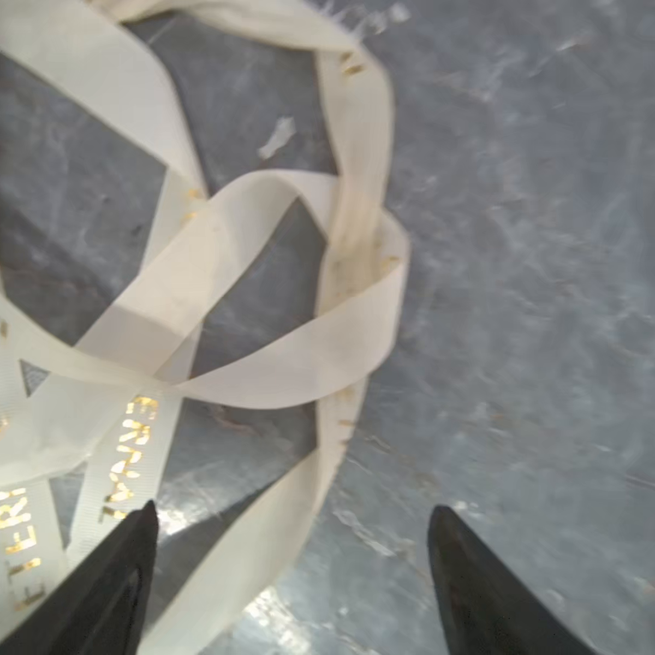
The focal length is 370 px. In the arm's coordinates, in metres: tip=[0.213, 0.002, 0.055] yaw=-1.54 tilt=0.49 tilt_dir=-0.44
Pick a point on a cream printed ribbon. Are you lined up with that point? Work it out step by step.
Cream printed ribbon: at (81, 399)
Going straight down, the gripper lands at: (250, 461)
Gap right in the picture: about -0.057 m
Gap up in the picture: about 0.027 m
Picture right, in the arm's axes = (cos(yaw), sin(yaw)) = (cos(-1.54), sin(-1.54)) = (0.031, -1.000)
Picture up, in the arm's axes = (-sin(yaw), cos(yaw)) = (1.000, 0.031)
Move = gap right * picture right + gap up * picture up = -0.057 * (0.031, -1.000) + 0.027 * (1.000, 0.031) = (0.025, 0.058) m
Goal = tip + move = (0.213, 0.002) + (0.025, 0.058) = (0.238, 0.060) m
Distance to move = sqrt(0.025^2 + 0.058^2) = 0.063 m
Lined up (within 0.02 m)? 0.063 >= 0.02, so no
